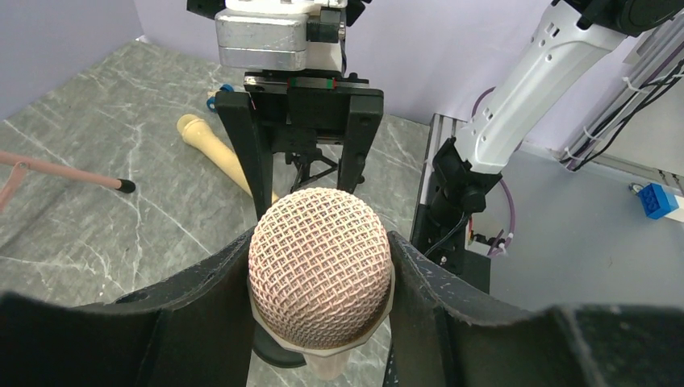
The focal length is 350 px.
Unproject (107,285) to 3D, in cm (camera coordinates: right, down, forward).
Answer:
(-29.4, 11.3, 43.3)

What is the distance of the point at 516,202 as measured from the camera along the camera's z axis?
0.631 meters

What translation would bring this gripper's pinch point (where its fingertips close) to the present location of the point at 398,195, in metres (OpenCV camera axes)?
(0.105, -0.018, 0.455)

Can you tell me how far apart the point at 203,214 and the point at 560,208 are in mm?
623

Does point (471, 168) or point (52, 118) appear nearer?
point (471, 168)

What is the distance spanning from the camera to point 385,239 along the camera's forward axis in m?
0.112

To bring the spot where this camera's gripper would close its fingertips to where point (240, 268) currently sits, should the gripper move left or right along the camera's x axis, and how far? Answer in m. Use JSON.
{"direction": "left", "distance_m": 0.025}

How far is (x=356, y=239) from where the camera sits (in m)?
0.104

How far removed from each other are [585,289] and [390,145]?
0.401 meters

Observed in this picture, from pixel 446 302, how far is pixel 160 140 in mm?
637

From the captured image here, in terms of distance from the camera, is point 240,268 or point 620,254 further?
point 620,254

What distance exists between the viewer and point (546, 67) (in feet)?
1.140

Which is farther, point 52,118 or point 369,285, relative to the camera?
point 52,118

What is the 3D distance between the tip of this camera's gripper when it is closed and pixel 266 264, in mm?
50

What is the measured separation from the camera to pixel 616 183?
0.713 metres

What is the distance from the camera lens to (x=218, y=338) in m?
0.089

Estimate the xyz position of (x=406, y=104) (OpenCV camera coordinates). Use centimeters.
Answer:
(14.4, -20.3, 77.4)

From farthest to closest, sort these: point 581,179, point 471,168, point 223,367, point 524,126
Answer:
point 581,179, point 471,168, point 524,126, point 223,367

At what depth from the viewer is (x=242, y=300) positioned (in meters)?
0.109

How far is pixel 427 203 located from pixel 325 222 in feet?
1.656

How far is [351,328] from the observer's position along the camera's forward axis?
102 millimetres

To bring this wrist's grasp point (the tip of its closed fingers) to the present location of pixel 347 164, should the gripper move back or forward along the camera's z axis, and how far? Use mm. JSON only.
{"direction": "forward", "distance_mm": 98}

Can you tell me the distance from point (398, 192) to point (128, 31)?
70.5 cm

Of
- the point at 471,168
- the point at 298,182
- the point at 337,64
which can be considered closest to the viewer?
the point at 337,64

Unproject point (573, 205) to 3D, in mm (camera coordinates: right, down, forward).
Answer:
(438, 18, 651)

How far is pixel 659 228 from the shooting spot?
64.6 cm

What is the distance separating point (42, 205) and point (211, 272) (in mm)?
557
